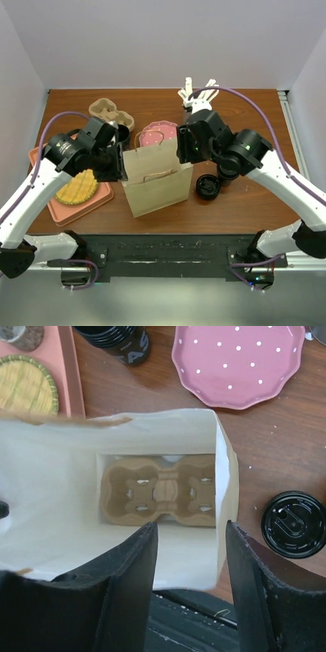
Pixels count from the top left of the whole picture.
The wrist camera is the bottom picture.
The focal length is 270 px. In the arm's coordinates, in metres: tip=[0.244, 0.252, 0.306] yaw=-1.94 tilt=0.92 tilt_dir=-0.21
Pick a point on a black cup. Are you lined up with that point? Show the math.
Black cup: at (116, 338)
Where the gripper would land, going straight down: (228, 509)
Gap right in the image ≈ -0.138 m
Gap up in the image ≈ 0.230 m
Image right, in the arm's axes = (cos(yaw), sin(yaw)) = (cos(-1.94), sin(-1.94)) = (-0.361, -0.933)
Image up, in the arm's axes = (-sin(yaw), cos(yaw)) = (0.933, -0.361)
Move = gap right · image right + gap up · image up = -0.138 · (-0.361, -0.933) + 0.230 · (0.933, -0.361) = (0.264, 0.046) m
Goal = tip + move = (0.244, 0.252) + (0.264, 0.046) = (0.508, 0.298) m
Distance to move = √(0.264² + 0.046²) = 0.268 m
Lined up (within 0.02 m)? 0.268 ≥ 0.02, so no
